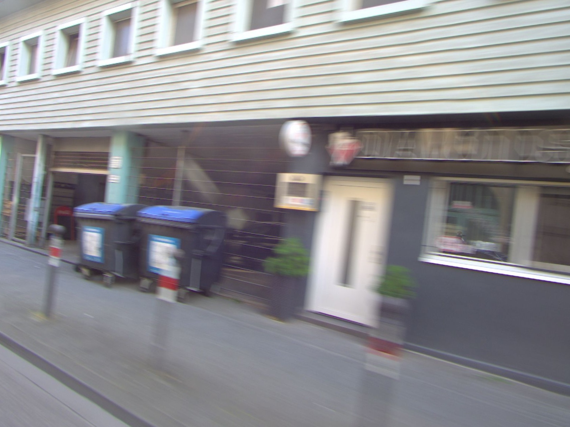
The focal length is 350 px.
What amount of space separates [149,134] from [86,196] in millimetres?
9942

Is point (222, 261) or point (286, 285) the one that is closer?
point (286, 285)

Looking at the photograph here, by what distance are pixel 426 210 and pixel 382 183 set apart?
0.76 metres

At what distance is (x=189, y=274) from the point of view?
535 cm

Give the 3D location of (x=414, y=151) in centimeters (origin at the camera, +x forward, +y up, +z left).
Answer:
(462, 77, -167)

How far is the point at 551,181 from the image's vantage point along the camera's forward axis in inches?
157

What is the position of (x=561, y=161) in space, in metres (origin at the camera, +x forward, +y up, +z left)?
(3.88, 0.54, -2.98)

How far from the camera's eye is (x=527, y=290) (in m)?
4.05

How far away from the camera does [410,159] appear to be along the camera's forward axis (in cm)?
467

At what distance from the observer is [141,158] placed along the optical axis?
792 centimetres

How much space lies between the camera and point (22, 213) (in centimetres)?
1043

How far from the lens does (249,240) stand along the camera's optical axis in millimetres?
5984

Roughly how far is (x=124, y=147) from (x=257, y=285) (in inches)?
170

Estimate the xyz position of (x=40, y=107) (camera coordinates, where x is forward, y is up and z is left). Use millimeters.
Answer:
(9011, 2637, 6314)

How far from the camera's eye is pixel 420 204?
15.3 feet

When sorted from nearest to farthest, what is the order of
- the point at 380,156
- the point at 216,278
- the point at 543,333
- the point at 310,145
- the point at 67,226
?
the point at 543,333, the point at 380,156, the point at 310,145, the point at 216,278, the point at 67,226

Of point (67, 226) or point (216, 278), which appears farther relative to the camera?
point (67, 226)

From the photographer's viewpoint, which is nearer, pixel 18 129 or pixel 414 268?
pixel 414 268

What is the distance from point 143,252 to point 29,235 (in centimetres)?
616

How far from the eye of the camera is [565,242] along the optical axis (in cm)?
394

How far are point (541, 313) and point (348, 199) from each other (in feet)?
8.89

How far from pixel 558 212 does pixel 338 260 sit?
274 cm

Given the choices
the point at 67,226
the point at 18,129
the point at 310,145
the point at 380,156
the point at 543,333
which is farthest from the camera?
the point at 67,226
